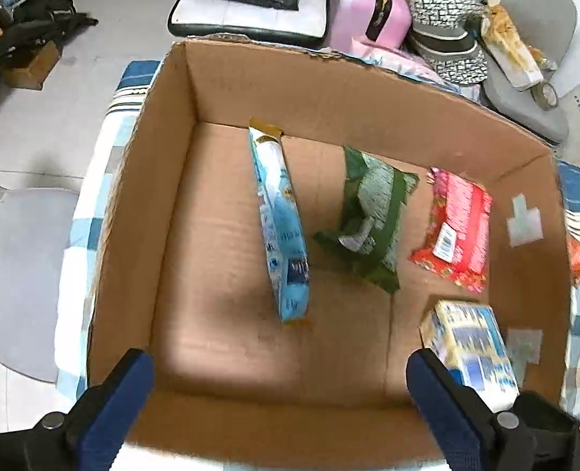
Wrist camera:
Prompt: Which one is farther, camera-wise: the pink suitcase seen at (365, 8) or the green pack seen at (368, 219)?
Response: pink suitcase

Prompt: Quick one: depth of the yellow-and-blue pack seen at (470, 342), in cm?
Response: 22

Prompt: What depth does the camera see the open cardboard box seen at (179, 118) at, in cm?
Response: 24

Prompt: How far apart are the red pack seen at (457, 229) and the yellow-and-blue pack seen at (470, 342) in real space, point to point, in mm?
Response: 106

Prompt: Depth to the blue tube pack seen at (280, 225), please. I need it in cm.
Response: 25

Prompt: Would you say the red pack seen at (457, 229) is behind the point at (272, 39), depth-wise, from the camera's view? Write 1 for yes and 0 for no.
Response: 0

